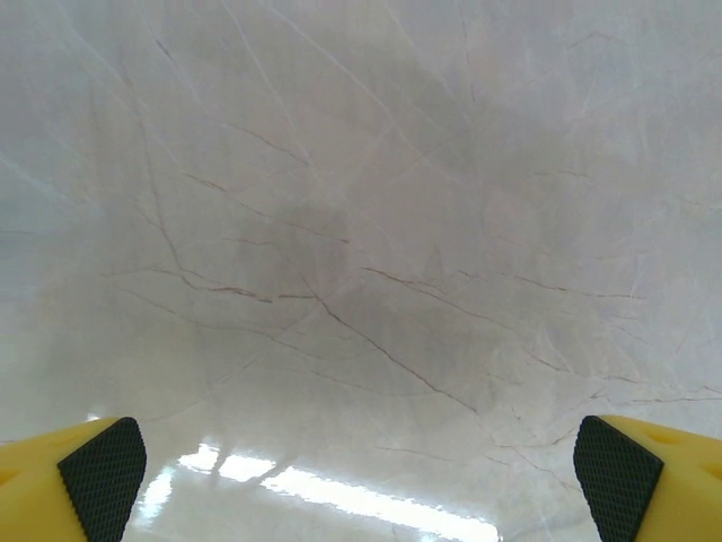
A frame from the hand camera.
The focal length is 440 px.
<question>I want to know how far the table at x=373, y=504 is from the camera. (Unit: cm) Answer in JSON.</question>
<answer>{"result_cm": 12.9}</answer>
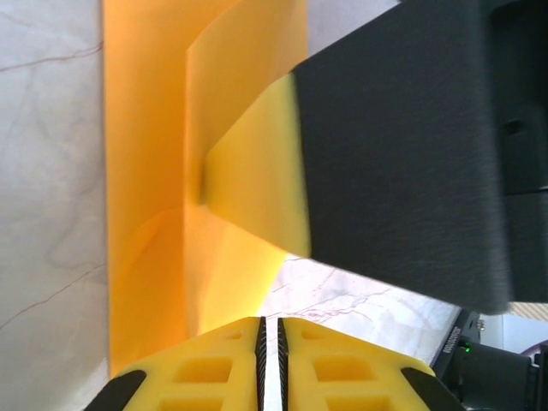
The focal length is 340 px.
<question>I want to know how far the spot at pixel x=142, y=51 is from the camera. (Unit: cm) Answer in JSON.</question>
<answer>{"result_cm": 9.8}</answer>
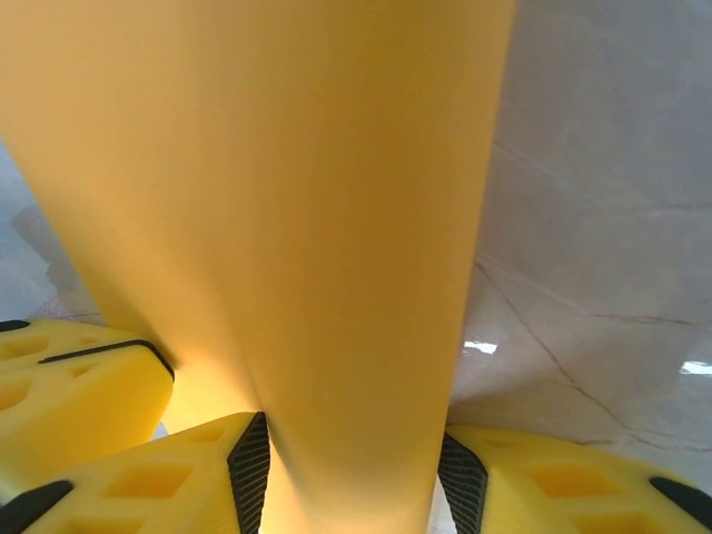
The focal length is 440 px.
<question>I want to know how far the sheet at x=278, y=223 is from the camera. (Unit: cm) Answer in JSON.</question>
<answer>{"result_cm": 6.5}</answer>
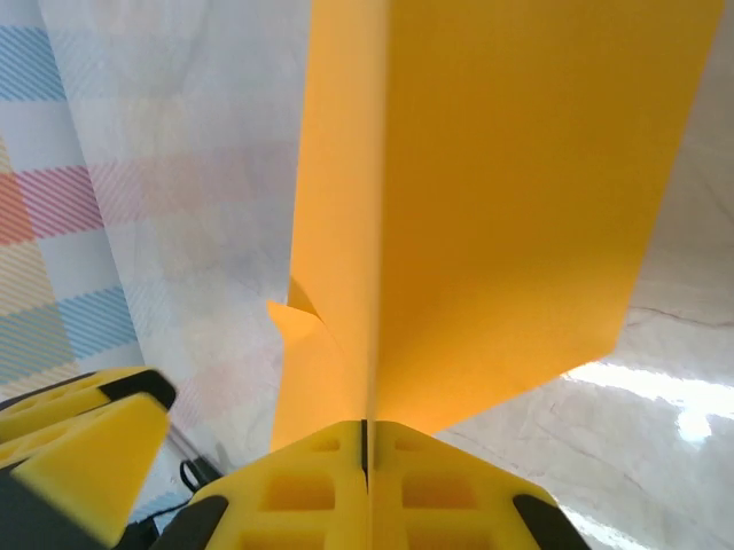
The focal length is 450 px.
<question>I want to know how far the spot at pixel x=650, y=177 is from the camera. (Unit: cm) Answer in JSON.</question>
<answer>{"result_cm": 9.9}</answer>
